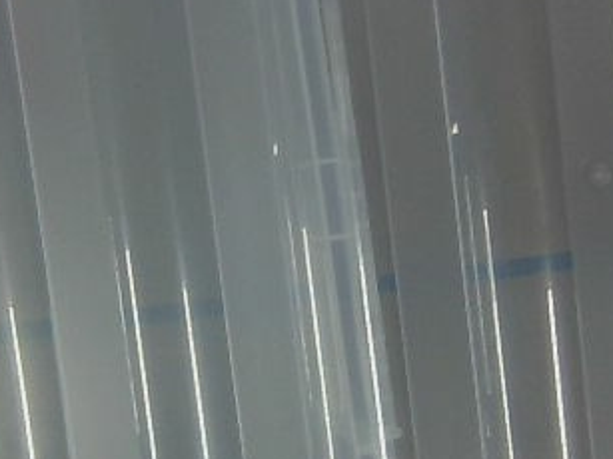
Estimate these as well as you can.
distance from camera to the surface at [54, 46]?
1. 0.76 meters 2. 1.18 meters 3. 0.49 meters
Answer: 3
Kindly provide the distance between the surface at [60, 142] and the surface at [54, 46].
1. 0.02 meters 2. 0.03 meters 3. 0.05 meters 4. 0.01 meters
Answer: 3
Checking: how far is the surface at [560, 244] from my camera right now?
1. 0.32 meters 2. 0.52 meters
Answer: 2
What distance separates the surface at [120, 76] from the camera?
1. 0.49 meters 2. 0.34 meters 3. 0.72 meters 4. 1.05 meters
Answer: 1
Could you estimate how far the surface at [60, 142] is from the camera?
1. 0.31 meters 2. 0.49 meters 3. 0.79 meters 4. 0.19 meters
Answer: 2
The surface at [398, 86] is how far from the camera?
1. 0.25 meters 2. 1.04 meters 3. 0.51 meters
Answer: 3
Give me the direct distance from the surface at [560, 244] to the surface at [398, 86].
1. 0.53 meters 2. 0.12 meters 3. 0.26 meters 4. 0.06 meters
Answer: 2
